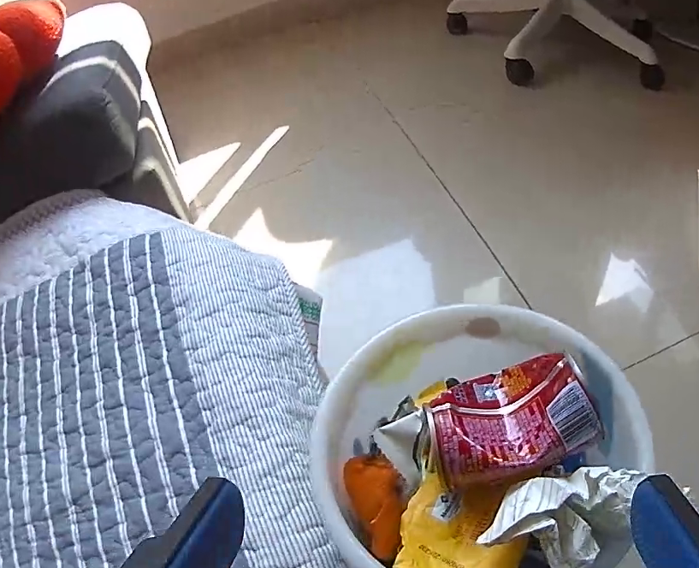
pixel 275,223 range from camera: 0.882 m
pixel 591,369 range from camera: 0.289 m
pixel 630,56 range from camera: 1.122 m
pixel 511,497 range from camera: 0.216 m
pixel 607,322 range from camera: 0.648 m
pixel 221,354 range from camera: 0.372 m
